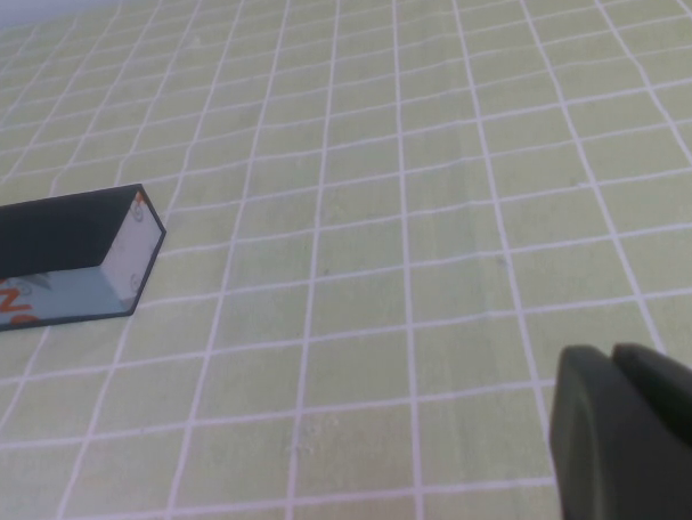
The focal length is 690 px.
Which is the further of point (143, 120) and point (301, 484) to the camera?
point (143, 120)

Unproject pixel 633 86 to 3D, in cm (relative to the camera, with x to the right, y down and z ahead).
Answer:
(16.4, -9.9, 39.9)

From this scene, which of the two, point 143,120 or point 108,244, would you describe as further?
point 143,120

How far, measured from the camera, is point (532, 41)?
0.463 m

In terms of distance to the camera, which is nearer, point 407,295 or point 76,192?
point 407,295

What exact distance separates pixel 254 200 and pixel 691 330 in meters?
0.237

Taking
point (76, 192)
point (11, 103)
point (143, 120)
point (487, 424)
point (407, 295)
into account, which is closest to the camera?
point (487, 424)

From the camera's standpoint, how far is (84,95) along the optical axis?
1.887 ft

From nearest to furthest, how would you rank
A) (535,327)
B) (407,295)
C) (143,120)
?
(535,327), (407,295), (143,120)

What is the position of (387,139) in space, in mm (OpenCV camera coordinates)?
(25, -72, 417)

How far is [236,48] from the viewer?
573mm

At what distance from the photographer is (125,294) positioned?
1.168ft

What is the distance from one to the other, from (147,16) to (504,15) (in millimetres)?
359

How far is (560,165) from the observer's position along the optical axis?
0.362m

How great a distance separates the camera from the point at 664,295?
0.286m

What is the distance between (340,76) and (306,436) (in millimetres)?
293

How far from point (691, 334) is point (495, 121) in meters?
0.181

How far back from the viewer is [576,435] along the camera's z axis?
106 millimetres

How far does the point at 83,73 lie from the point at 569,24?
404mm

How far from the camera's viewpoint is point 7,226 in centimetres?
37.7

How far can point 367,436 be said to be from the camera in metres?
0.271

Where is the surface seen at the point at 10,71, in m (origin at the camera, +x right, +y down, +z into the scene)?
(-0.314, -0.177, 0.658)

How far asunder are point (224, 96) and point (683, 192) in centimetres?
32.2
